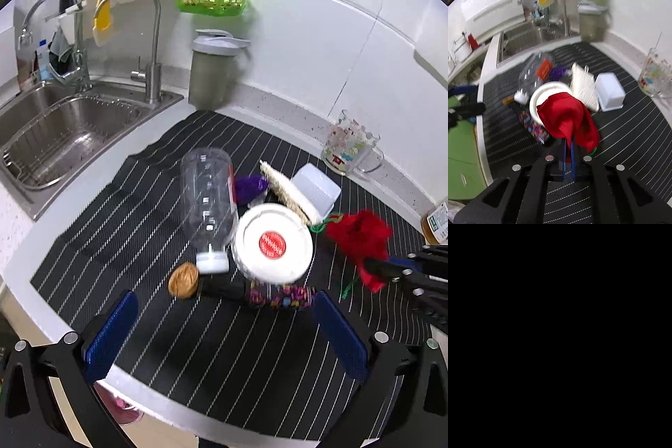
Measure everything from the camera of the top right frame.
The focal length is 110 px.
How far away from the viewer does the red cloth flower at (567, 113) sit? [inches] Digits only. 4.3
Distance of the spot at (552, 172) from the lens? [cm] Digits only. 6.8
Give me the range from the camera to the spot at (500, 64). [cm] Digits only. 34.6
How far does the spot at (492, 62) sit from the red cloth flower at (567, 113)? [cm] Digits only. 47.0
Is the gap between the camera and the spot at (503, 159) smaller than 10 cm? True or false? False.
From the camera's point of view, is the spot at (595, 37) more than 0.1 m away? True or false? True.
